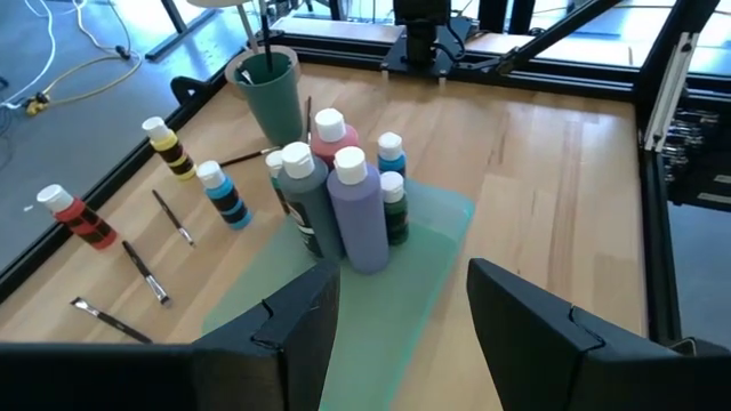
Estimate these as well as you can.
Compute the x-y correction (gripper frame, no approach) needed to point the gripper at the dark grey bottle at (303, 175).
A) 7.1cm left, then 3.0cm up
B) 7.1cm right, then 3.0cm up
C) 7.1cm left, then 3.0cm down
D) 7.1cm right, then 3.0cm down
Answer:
C) 7.1cm left, then 3.0cm down
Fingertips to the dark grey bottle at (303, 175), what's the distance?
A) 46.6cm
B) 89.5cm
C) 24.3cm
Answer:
C) 24.3cm
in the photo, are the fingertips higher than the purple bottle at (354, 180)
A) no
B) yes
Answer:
A) no
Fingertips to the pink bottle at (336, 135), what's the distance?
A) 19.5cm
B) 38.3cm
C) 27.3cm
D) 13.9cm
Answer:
C) 27.3cm
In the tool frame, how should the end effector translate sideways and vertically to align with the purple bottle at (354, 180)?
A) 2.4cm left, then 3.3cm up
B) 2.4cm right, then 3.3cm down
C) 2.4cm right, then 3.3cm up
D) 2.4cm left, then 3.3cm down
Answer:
D) 2.4cm left, then 3.3cm down
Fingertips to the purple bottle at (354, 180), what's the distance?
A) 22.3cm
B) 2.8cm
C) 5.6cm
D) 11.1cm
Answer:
A) 22.3cm
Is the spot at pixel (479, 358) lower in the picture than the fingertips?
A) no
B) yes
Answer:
B) yes
